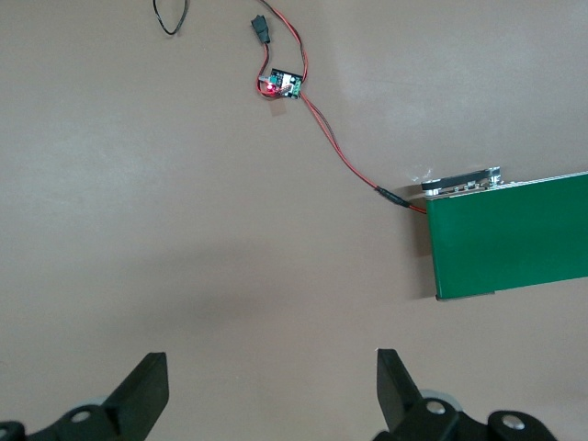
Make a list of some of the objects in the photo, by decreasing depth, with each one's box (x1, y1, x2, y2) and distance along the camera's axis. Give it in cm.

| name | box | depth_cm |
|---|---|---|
| black connector | [375, 187, 411, 208] | 56.7 |
| small circuit board | [267, 69, 302, 99] | 53.8 |
| black connector | [251, 15, 270, 44] | 52.4 |
| green rectangular panel | [426, 172, 588, 300] | 50.3 |

